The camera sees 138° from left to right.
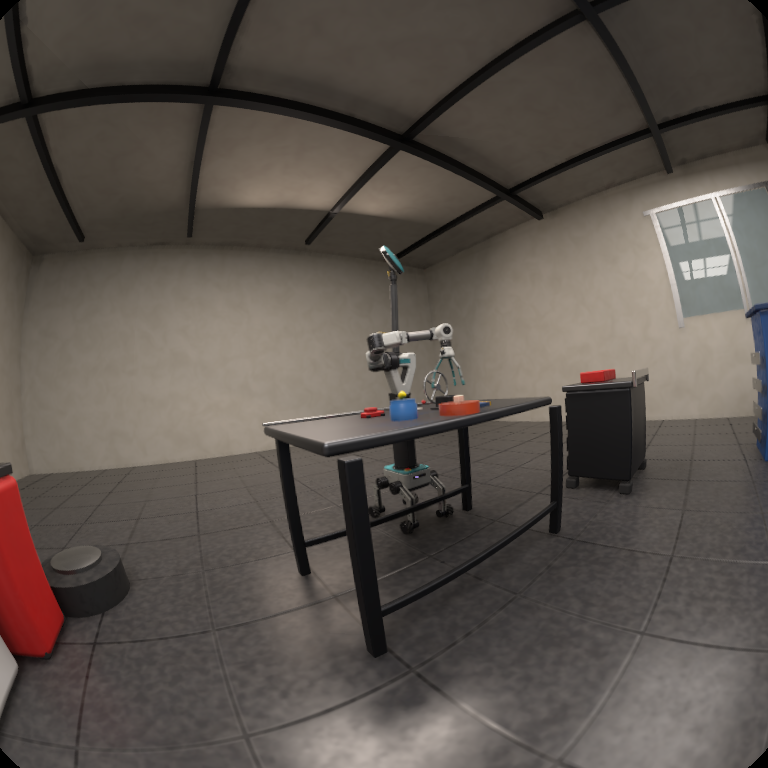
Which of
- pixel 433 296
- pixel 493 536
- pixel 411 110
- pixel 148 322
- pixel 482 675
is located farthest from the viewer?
pixel 433 296

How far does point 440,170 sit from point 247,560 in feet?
17.05

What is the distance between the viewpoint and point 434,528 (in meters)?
1.98

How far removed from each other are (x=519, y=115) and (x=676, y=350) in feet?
13.62

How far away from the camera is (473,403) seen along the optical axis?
128.4cm

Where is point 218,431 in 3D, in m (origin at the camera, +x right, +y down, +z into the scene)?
(-3.056, 0.877, 5.308)

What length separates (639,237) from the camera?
12.346 feet

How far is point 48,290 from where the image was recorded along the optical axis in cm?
338.0

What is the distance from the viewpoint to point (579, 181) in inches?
155.81

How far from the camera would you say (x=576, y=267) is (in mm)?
4906

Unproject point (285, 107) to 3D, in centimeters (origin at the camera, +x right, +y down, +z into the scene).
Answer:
(-102.0, -286.4, 231.5)

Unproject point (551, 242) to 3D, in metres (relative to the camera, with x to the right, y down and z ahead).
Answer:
(3.290, -2.779, 5.247)

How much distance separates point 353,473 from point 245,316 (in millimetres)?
5729

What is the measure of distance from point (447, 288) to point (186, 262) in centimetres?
608.8

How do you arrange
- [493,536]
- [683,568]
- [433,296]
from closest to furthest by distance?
[683,568]
[493,536]
[433,296]

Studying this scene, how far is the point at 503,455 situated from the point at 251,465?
3591mm

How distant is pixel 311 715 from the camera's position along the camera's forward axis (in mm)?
571

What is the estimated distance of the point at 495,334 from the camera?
21.966 feet

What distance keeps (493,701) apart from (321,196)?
5734mm

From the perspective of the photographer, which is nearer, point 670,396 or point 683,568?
point 683,568

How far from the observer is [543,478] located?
8.535ft

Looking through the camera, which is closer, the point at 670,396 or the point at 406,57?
the point at 406,57

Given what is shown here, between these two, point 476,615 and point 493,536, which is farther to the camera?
point 493,536
